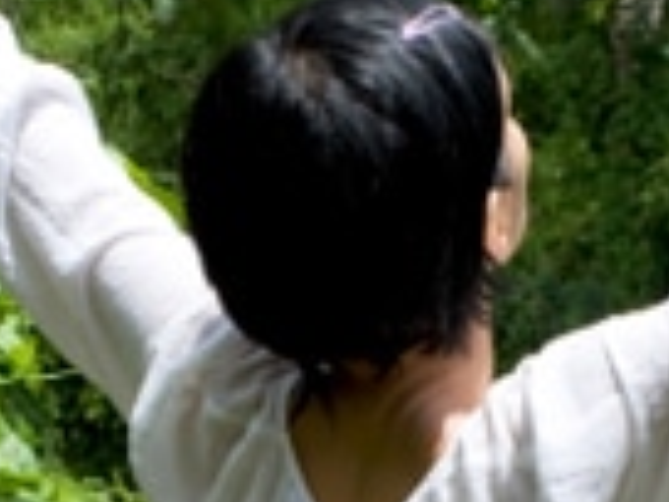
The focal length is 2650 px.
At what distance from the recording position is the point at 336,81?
1.05m

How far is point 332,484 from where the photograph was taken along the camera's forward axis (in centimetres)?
115

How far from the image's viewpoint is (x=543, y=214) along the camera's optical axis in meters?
8.38

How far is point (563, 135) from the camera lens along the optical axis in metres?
8.46

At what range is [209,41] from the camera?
9.15m

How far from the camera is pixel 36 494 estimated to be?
1.97m

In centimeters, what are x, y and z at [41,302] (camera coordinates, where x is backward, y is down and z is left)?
(-130, 3, 14)

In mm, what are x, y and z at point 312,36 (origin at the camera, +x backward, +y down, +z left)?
(-1074, -86, 9)

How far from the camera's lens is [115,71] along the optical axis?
358 inches

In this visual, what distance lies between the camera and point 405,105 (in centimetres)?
105

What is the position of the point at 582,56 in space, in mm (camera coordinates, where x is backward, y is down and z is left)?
(-8568, -628, -805)

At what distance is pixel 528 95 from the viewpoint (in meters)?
8.66
